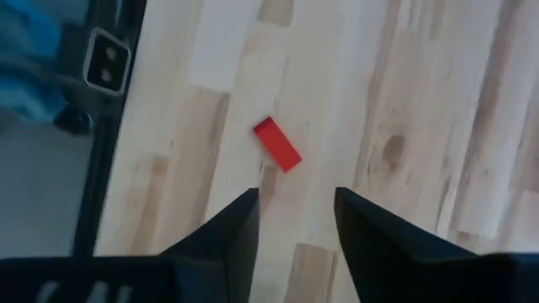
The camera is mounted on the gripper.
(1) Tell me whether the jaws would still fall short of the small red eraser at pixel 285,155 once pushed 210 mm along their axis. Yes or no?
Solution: no
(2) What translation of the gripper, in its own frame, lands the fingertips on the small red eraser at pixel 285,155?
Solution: 1 mm to the left, then 33 mm down, then 132 mm forward
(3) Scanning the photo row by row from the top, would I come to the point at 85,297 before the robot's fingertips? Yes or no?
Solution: no
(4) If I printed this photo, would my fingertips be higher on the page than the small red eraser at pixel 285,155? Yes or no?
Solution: no
